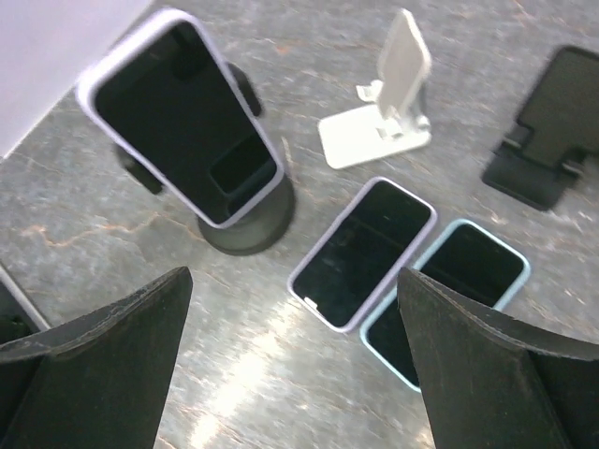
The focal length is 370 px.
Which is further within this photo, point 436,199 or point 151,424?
point 436,199

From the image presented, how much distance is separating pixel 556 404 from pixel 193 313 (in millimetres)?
359

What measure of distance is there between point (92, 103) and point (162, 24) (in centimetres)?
5.2

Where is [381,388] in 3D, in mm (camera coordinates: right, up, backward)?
(73, -142, -317)

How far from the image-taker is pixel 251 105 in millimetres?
240

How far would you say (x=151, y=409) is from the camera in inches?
4.31

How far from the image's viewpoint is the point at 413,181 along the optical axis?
37.4 centimetres

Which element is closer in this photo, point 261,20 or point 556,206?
point 556,206

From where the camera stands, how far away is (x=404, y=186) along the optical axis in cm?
37.4

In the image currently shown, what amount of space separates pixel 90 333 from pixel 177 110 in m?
0.157

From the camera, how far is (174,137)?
22.0cm

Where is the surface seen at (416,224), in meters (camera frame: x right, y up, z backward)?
(0.113, 0.001, -0.347)

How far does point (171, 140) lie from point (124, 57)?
0.053 m

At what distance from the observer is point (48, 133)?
0.523m

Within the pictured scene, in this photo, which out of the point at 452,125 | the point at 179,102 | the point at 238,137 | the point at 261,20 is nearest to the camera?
the point at 179,102

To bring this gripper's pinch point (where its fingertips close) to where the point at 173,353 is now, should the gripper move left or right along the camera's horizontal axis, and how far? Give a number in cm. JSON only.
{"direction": "left", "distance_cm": 4.2}

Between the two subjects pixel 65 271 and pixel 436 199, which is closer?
pixel 436 199

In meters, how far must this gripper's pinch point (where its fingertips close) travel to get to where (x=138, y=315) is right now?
0.064

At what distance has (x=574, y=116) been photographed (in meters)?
0.269

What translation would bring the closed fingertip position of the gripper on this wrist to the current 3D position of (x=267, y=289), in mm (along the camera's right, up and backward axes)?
(-29, -44, -222)

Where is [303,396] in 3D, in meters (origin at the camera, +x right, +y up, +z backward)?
(0.005, -0.154, -0.329)

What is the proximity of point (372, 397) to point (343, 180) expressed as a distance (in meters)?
0.212

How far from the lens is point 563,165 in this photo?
0.298m

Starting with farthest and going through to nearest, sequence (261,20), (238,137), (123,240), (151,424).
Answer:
1. (261,20)
2. (123,240)
3. (238,137)
4. (151,424)

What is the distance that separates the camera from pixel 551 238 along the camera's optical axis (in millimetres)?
326

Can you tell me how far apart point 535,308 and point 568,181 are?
11.0 cm

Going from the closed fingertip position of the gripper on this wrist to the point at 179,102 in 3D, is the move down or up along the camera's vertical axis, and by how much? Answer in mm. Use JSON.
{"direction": "up", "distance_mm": 91}
